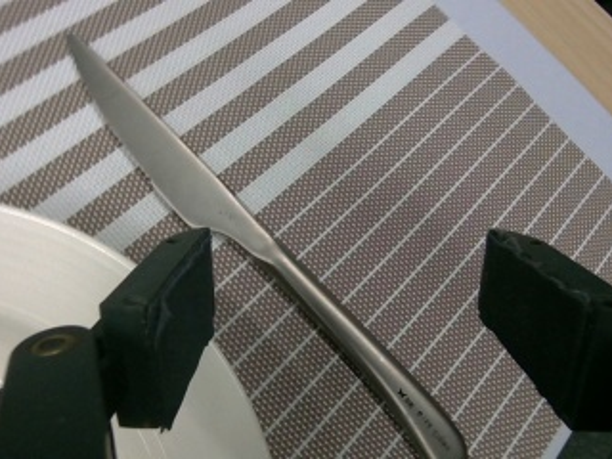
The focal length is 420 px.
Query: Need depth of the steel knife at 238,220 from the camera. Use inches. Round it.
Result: 6 inches
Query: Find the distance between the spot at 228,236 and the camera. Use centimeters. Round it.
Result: 16 centimeters
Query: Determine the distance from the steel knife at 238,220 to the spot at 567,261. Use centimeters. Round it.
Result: 12 centimeters
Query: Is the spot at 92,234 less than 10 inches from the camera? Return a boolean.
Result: true
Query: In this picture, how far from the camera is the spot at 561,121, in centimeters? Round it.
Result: 21 centimeters
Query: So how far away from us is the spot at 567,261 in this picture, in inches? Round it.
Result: 3 inches
